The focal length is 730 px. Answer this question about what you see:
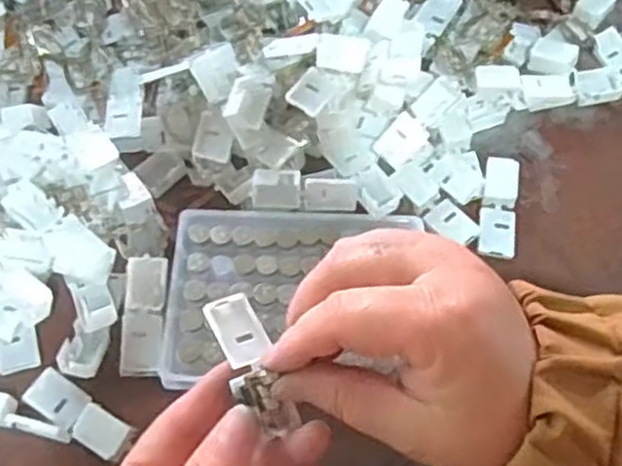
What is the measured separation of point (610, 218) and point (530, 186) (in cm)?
4.6

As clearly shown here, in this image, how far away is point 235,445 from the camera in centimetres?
26.8

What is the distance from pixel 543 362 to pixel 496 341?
20 millimetres

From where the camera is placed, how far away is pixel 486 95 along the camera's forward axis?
421 millimetres

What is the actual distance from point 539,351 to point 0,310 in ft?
0.85

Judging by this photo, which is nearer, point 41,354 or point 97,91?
point 41,354

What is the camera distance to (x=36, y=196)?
0.37 meters

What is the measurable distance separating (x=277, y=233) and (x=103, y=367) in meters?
0.11

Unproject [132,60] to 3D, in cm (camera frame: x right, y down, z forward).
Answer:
(-10.7, -10.4, 43.4)

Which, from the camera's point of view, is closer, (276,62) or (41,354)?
(41,354)

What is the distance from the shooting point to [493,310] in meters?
0.24

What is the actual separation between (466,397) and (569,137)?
239 millimetres

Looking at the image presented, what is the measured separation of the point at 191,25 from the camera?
1.344 ft

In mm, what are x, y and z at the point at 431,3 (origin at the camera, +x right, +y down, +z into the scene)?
(71, -136, 428)

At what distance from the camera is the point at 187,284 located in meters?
0.37

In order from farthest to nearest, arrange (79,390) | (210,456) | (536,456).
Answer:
1. (79,390)
2. (210,456)
3. (536,456)

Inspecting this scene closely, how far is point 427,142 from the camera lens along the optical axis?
40.9cm

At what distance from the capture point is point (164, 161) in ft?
1.34

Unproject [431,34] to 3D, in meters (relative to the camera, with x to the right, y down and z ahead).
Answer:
(0.070, -0.116, 0.422)

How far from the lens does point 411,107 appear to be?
404 millimetres

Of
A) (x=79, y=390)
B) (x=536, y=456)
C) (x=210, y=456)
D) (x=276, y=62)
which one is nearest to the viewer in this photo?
(x=536, y=456)

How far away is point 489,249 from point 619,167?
9.7 cm
